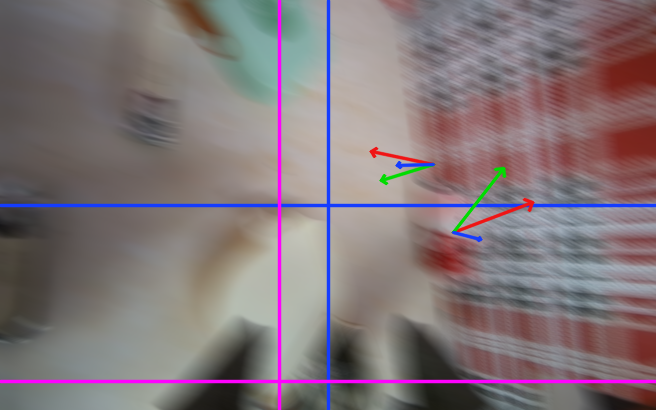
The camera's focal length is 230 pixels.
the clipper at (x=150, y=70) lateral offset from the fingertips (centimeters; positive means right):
-10.4
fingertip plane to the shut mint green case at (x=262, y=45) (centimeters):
13.7
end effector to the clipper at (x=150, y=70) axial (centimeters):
8.8
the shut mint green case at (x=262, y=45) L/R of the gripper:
left
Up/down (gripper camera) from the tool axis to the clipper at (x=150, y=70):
up
